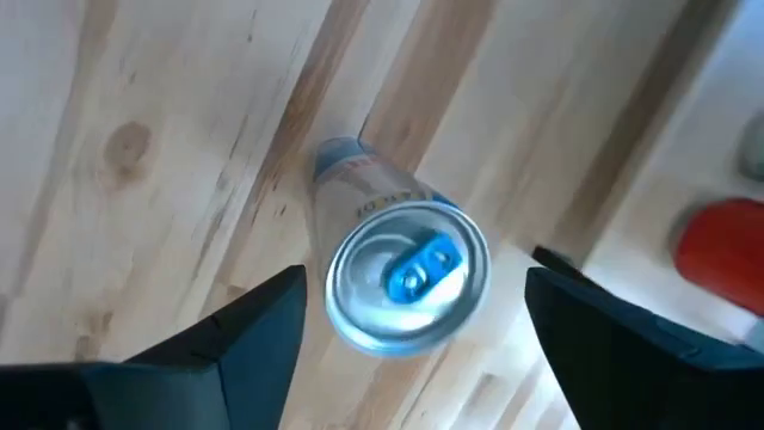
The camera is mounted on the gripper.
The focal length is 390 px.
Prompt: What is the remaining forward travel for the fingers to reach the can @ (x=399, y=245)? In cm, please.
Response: ~2.1 cm

